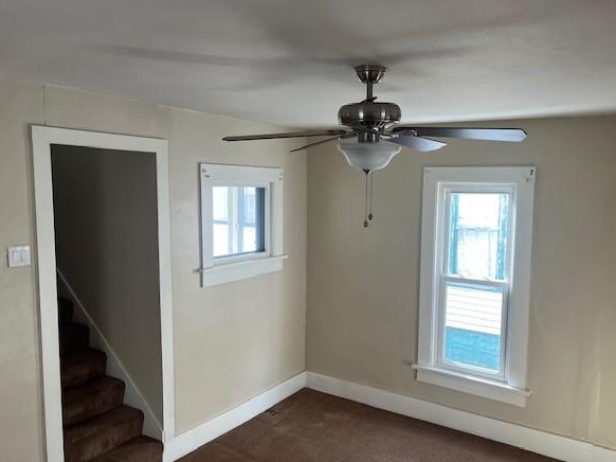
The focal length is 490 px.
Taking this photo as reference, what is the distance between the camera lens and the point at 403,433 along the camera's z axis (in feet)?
12.7

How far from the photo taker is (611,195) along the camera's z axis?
3.29 meters

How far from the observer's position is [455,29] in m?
1.57

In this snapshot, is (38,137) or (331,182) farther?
(331,182)

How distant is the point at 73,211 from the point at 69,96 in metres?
1.34

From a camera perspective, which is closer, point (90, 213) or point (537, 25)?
point (537, 25)

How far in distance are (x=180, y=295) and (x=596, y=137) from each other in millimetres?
3016

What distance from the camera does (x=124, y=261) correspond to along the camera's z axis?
11.4ft

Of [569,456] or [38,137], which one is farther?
[569,456]

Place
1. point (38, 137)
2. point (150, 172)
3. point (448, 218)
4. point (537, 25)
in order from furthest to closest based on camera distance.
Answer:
1. point (448, 218)
2. point (150, 172)
3. point (38, 137)
4. point (537, 25)

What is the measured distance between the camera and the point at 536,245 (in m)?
3.55

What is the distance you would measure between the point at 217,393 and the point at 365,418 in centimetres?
127

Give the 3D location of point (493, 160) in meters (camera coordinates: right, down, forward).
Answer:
(1.38, -0.52, 3.67)

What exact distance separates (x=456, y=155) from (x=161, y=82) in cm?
232

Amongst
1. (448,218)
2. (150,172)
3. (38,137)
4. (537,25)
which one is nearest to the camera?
(537,25)

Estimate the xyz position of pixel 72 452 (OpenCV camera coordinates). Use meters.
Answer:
(-1.47, 1.38, 3.07)

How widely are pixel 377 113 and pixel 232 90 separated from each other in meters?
1.00

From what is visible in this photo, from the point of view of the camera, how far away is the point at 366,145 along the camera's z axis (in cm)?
205

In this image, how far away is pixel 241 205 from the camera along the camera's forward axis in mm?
4048

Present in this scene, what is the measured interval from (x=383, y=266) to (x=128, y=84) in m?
2.55

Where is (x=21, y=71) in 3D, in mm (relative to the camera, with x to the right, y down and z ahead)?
(-1326, -737, 2290)

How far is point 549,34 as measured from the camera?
5.26ft

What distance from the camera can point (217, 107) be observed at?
127 inches
